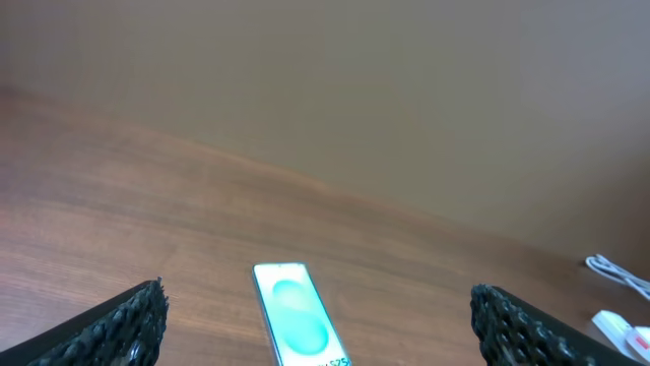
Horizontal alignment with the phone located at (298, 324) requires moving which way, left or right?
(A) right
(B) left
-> (B)
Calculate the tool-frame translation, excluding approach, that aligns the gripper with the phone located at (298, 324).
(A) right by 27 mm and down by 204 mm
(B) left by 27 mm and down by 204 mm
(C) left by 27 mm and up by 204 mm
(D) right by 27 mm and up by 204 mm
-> (B)
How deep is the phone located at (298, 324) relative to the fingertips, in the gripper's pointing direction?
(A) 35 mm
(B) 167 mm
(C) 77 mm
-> (B)
